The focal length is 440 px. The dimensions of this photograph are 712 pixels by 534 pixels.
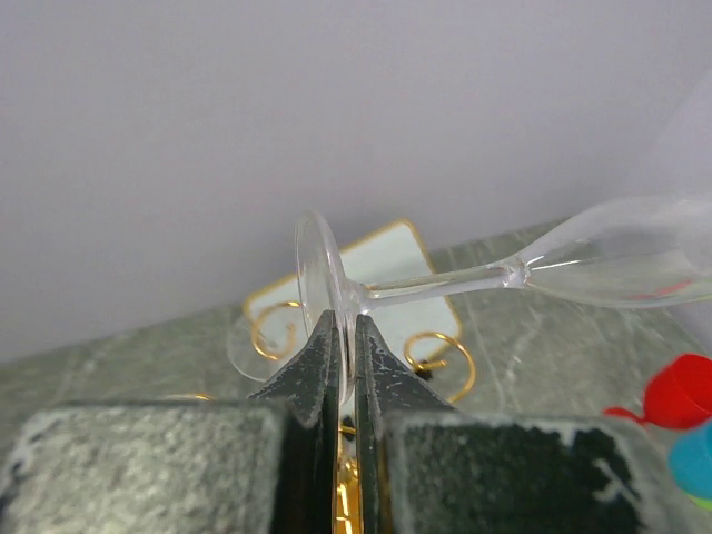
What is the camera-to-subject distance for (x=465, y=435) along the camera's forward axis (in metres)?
0.033

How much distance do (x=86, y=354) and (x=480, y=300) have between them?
0.642 meters

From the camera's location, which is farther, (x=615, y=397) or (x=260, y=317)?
(x=615, y=397)

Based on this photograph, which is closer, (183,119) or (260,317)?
(183,119)

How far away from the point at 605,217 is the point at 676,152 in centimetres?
78.9

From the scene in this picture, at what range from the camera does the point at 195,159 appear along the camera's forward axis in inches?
19.92

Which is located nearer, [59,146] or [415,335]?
[59,146]

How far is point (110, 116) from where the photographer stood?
430mm

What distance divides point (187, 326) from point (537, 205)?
69.0cm

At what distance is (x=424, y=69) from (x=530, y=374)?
48.4 cm

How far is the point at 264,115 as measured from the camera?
498mm

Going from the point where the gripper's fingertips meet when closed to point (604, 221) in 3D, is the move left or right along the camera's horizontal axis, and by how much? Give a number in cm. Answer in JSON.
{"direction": "right", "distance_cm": 9.8}

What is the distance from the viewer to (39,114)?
0.402 m

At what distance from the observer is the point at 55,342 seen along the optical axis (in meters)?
0.633

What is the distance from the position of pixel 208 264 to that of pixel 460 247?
47.7cm

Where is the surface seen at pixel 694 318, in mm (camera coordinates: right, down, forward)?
(630, 90, 798)

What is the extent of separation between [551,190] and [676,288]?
28.85 inches

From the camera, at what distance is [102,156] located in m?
0.457

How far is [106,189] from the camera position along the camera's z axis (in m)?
0.488

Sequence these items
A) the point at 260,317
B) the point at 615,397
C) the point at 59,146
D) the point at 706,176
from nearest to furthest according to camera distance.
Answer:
the point at 59,146 < the point at 260,317 < the point at 615,397 < the point at 706,176

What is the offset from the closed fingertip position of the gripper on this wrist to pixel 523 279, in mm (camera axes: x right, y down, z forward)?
(65, -15, 21)

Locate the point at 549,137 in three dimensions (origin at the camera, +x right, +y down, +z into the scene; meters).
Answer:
(0.323, -0.221, 0.719)

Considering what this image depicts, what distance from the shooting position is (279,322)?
1.883ft

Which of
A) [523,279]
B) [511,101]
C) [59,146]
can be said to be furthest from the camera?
[511,101]

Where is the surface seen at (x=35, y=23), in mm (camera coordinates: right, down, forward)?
(-261, -201, 352)

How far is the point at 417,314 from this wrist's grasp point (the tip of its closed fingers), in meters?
0.533

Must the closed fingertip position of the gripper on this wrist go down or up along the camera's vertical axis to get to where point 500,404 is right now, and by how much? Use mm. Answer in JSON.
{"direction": "down", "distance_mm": 184}
